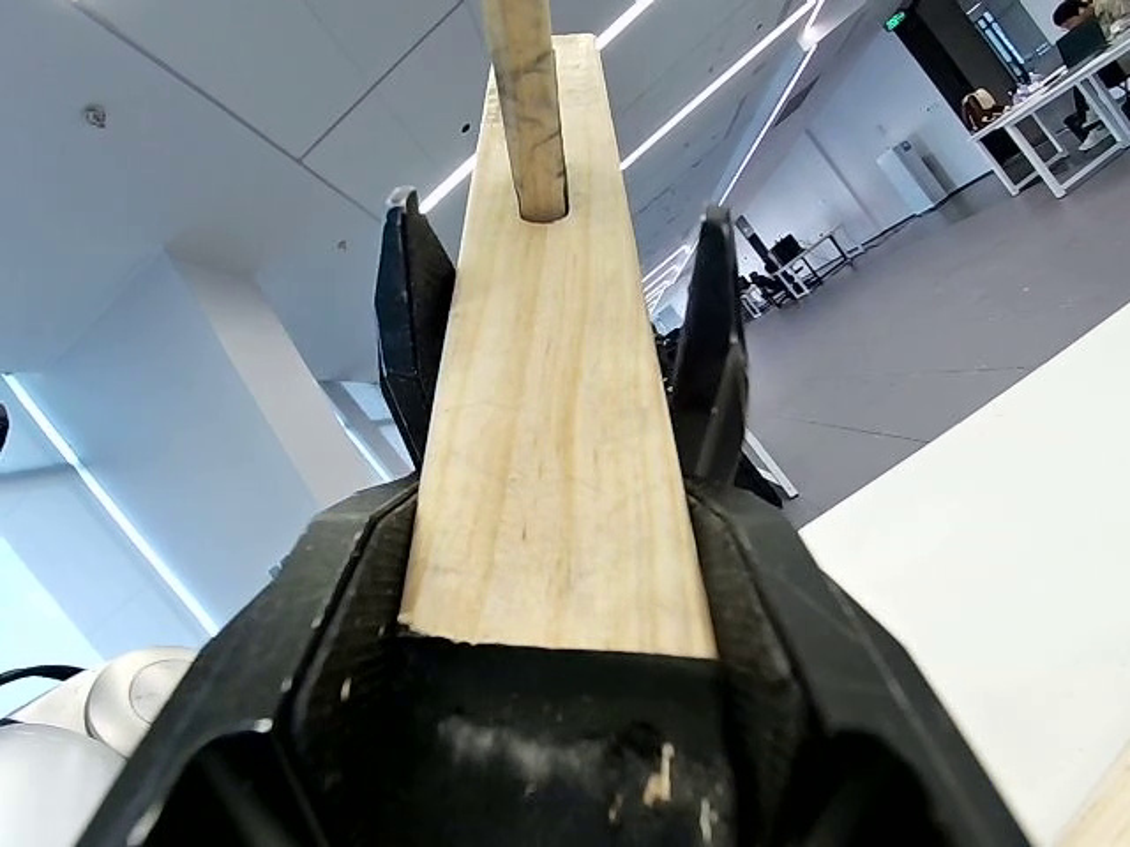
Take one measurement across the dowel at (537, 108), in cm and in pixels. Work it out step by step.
Actual span ≈ 1.1 cm
Endpoints: (503, 112), (559, 107)
Span in pixels = √((559 − 503)² + (112 − 107)²) = 56 px
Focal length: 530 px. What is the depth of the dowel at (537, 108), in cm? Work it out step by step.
Depth = focal length × actual span / span in pixels = 530 × 1.1 / 56 = 10.4 cm
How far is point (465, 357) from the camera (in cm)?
9.8
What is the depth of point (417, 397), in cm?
11.8
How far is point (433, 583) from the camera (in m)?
0.073
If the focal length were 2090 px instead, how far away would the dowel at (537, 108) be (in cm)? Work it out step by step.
Depth = focal length × actual span / span in pixels = 2090 × 1.1 / 56 = 41.1 cm
